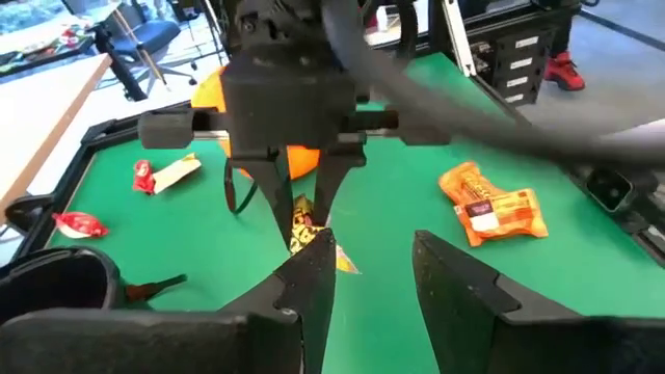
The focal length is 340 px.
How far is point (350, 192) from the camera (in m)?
0.451
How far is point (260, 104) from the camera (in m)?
0.139
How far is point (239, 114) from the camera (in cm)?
14.2
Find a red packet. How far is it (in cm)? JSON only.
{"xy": [143, 180], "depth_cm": 53.6}
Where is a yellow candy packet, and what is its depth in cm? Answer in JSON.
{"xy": [303, 232], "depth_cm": 22.3}
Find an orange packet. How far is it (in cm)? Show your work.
Location: (504, 216)
Opposite edges: (464, 227), (541, 211)
Apparent span = sqrt((541 - 464)^2 + (227 - 211)^2) = 79 px
Actual span: about 8.0 cm
Depth = focal length * actual span / apparent span = 340 * 8.0 / 79 = 34.4 cm
